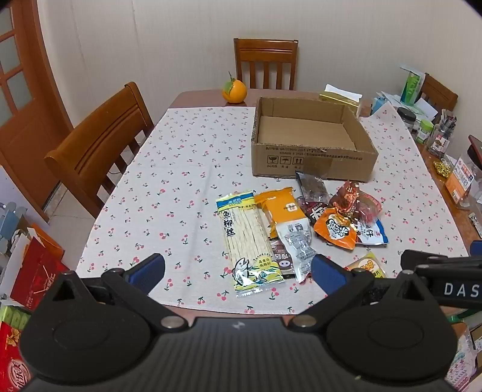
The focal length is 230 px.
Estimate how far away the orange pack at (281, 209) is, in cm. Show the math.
Real size ≈ 5.5 cm
Opposite edges: (266, 216), (297, 203)
Apparent size = sqrt((297 - 266)^2 + (216 - 203)^2) = 34 px
Depth = focal length * real size / apparent size = 230 * 5.5 / 34 = 37.2 cm
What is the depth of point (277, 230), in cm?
32.5
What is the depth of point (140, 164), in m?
0.492
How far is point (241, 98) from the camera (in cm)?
66.9
